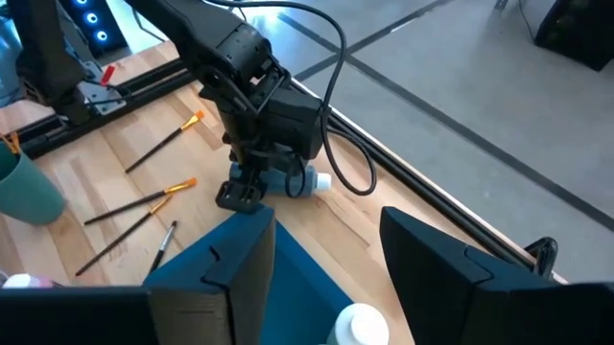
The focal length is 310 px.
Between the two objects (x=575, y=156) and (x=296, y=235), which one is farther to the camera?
(x=575, y=156)

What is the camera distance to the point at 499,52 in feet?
7.301

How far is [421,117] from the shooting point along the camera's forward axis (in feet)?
6.039

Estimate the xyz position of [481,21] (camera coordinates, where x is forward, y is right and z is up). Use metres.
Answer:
(2.462, 1.399, 1.179)

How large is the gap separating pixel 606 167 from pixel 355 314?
206.7 cm

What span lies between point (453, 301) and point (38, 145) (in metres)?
0.728

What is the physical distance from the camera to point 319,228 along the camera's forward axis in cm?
49.4

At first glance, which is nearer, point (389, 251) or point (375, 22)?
point (389, 251)

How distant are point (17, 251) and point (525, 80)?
2.557 m

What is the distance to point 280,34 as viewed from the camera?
7.669 ft

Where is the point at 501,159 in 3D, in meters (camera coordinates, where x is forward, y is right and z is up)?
(1.662, 1.049, 0.054)

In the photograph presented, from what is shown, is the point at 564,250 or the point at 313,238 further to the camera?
the point at 564,250

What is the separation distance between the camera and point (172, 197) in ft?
1.717

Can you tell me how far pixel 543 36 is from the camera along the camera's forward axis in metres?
2.225

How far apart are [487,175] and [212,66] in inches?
65.19

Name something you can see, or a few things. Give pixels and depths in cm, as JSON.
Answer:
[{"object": "grey-blue bottle", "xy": [287, 180], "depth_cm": 46.6}]

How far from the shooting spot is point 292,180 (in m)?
0.501

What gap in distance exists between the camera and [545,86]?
200.9 cm
